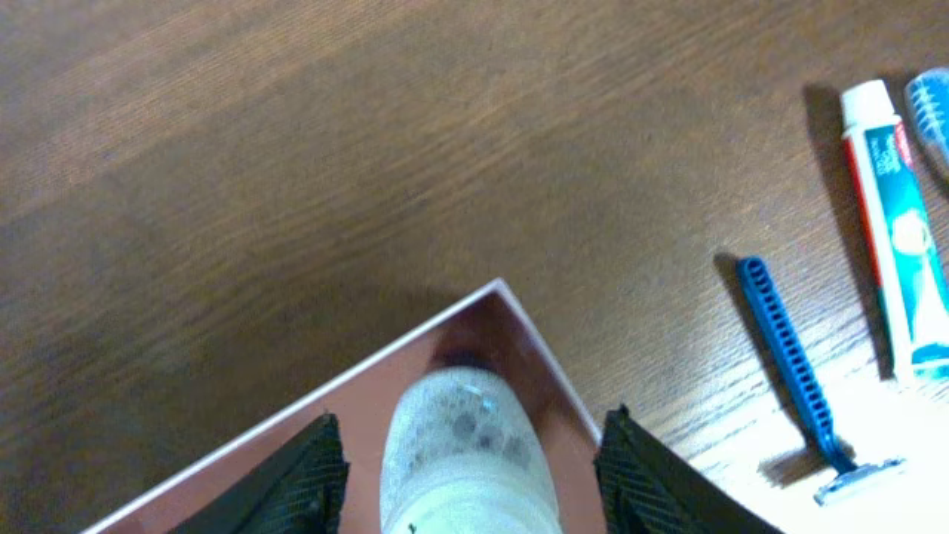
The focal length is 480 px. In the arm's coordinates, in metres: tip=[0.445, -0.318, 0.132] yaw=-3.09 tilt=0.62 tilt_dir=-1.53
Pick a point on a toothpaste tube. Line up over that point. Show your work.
Toothpaste tube: at (908, 269)
Where the gripper would land: (471, 415)
Gap right in the picture: about 0.206 m
Gap up in the picture: about 0.055 m
Picture right, in the arm's axes = (cos(yaw), sin(yaw)) = (cos(-3.09), sin(-3.09)) = (-0.999, -0.052)
Picture up, in the arm's axes = (-sin(yaw), cos(yaw)) = (0.052, -0.999)
Move = gap right * picture right + gap up * picture up = 0.206 * (-0.999, -0.052) + 0.055 * (0.052, -0.999) = (-0.203, -0.066) m
Goal = tip + move = (0.445, -0.318) + (-0.203, -0.066) = (0.242, -0.384) m
Distance to move = sqrt((-0.203)^2 + (-0.066)^2) = 0.213 m
Lined up before moving (within 0.02 m)? 0.213 >= 0.02, so no
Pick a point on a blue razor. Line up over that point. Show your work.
Blue razor: at (759, 288)
Where the gripper would land: (471, 415)
Gap right in the picture: about 0.138 m
Gap up in the picture: about 0.047 m
Picture right, in the arm's axes = (cos(yaw), sin(yaw)) = (cos(-3.09), sin(-3.09)) = (-0.999, -0.052)
Picture up, in the arm's axes = (-sin(yaw), cos(yaw)) = (0.052, -0.999)
Move = gap right * picture right + gap up * picture up = 0.138 * (-0.999, -0.052) + 0.047 * (0.052, -0.999) = (-0.135, -0.054) m
Goal = tip + move = (0.445, -0.318) + (-0.135, -0.054) = (0.310, -0.372) m
Distance to move = sqrt((-0.135)^2 + (-0.054)^2) = 0.145 m
Lined up before moving (within 0.02 m)? 0.145 >= 0.02, so no
